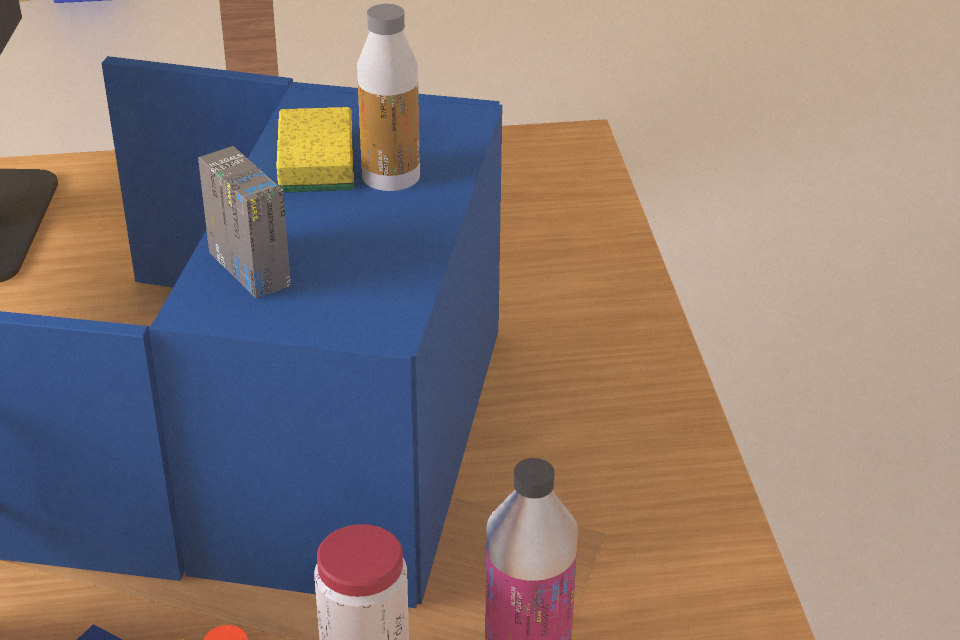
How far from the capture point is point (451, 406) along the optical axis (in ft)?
4.436

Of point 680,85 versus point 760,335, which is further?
point 680,85

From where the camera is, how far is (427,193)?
1.330 m

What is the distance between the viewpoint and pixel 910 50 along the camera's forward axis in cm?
384.3

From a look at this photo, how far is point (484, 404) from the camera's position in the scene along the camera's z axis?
152.0 centimetres

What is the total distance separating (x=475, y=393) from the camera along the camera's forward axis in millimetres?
1493

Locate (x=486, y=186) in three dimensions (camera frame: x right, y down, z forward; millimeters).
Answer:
(6, -120, 1411)

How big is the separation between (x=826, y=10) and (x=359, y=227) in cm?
298.7

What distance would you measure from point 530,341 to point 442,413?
30.9 cm

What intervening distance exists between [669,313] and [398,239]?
0.454 metres

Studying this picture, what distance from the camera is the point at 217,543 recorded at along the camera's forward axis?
1.304 metres

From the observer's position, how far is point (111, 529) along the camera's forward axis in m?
1.301

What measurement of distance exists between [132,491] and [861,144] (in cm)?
253.7

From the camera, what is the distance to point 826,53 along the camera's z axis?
12.556ft

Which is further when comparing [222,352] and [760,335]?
[760,335]

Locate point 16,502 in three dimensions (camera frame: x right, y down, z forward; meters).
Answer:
(-0.383, 0.151, 1.299)

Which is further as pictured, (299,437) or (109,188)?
(109,188)
